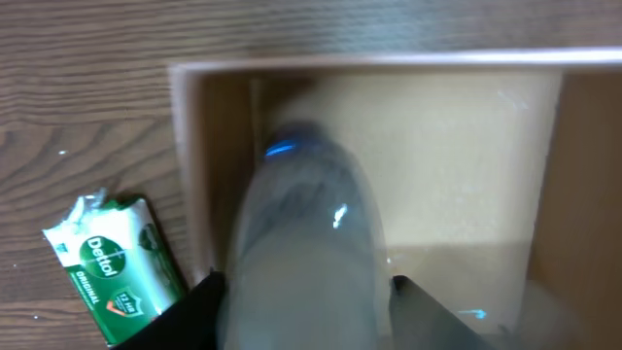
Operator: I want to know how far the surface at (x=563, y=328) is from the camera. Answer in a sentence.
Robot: Seen from the camera, the surface at (x=563, y=328) lies at a depth of 18.5 cm.
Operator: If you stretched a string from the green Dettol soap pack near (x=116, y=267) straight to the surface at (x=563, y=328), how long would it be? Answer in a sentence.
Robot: Going straight from the green Dettol soap pack near (x=116, y=267) to the surface at (x=563, y=328) covers 26.8 cm.
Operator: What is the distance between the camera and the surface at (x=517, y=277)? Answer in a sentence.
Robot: Judging by eye, the surface at (x=517, y=277) is 21.5 cm from the camera.
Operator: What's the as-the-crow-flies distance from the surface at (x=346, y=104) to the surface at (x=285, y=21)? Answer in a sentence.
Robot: The 3D distance between the surface at (x=346, y=104) and the surface at (x=285, y=21) comes to 5.7 cm.
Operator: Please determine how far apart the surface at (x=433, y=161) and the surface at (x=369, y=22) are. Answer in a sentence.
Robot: The direct distance between the surface at (x=433, y=161) and the surface at (x=369, y=22) works out to 9.0 cm.
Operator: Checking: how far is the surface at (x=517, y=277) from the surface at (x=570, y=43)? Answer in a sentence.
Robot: The straight-line distance between the surface at (x=517, y=277) and the surface at (x=570, y=43) is 15.0 cm.
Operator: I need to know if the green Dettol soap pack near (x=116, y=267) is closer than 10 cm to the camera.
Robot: No.
